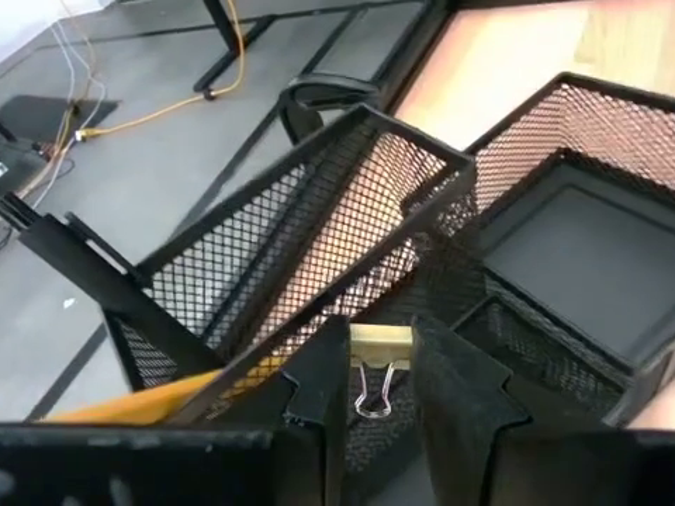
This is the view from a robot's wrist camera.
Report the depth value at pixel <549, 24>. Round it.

Somewhere near 32cm.

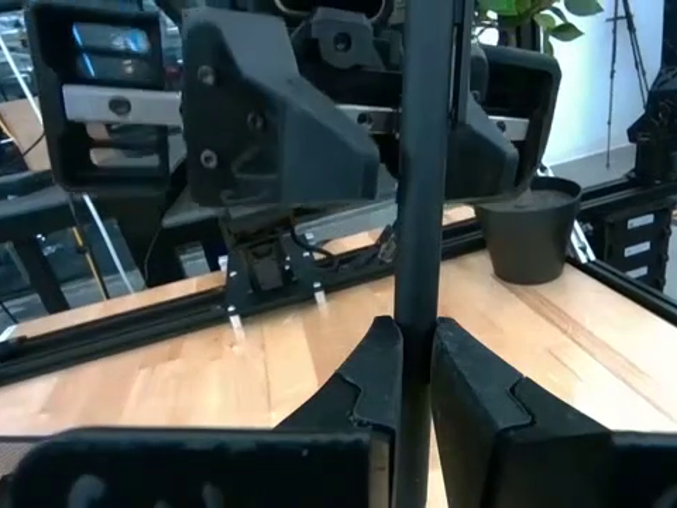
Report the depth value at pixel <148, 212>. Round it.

Somewhere near 85cm.

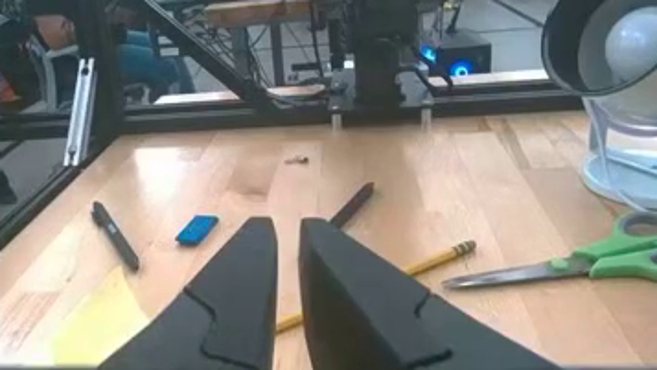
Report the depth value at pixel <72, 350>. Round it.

Somewhere near 30cm.

